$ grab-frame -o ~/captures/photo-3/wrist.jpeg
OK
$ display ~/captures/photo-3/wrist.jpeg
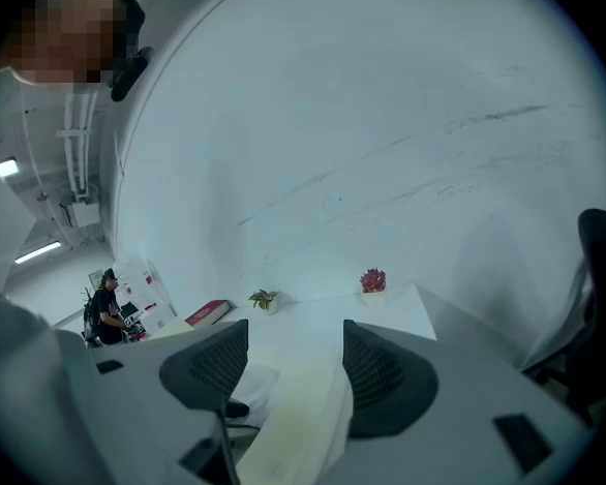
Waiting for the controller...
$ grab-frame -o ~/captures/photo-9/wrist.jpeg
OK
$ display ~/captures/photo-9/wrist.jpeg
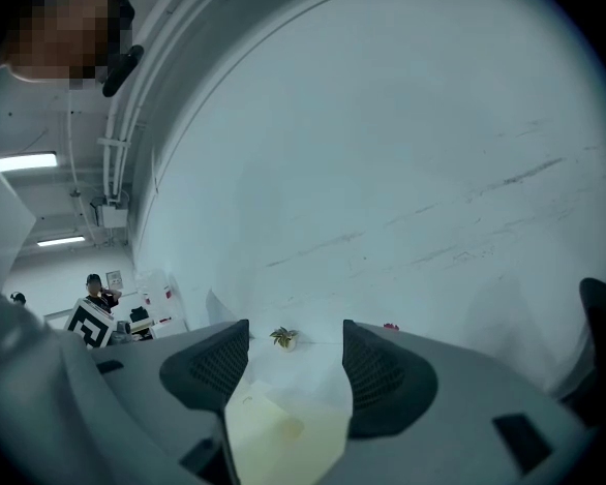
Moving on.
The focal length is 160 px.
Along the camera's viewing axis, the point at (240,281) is 24.4 inches out.
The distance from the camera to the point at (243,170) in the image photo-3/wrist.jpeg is 16.2 inches.
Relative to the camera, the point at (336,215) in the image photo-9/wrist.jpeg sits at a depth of 16.0 inches.
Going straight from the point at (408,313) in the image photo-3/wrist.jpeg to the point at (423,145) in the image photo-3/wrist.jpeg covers 13.2 inches.
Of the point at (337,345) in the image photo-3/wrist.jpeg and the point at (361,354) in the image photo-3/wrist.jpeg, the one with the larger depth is the point at (337,345) in the image photo-3/wrist.jpeg.
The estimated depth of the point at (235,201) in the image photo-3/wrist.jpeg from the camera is 17.9 inches.
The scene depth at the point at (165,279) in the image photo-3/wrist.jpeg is 35.2 inches.
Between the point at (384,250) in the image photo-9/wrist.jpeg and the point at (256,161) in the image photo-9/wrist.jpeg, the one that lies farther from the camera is the point at (256,161) in the image photo-9/wrist.jpeg.
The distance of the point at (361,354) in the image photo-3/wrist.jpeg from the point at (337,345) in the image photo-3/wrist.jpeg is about 9.4 inches.
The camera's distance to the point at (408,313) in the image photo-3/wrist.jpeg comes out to 10.2 inches.
